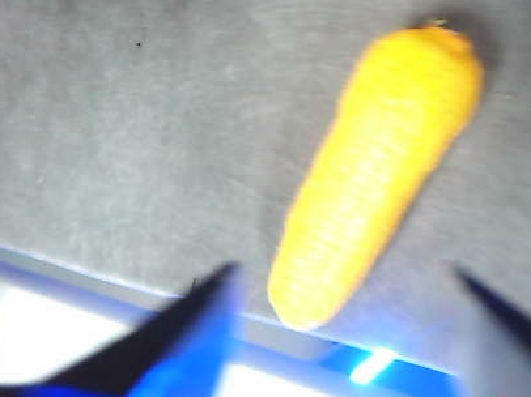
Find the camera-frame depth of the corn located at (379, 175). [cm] 21.9 cm
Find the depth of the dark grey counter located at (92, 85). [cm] 30.5 cm
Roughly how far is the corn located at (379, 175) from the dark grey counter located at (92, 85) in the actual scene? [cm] 17.3 cm
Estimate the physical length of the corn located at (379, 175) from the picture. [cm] 13.4 cm
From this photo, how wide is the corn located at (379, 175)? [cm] 4.3 cm
